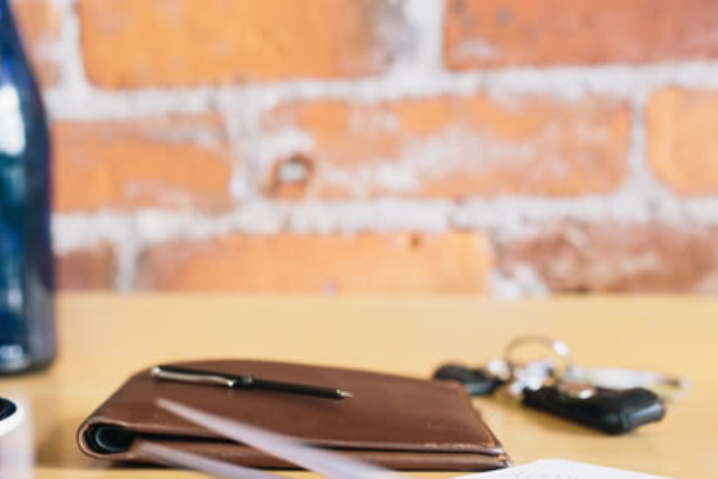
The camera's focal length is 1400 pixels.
The distance between the lens and the black pen is 56 centimetres.
The nearer to the camera, of the red brick located at (450, 148) and the brown leather notebook, is the brown leather notebook.
From the viewpoint of this photo, the point at (181, 97) is 77 centimetres away.
The point at (181, 175) has a depth from the camera of 78 centimetres.
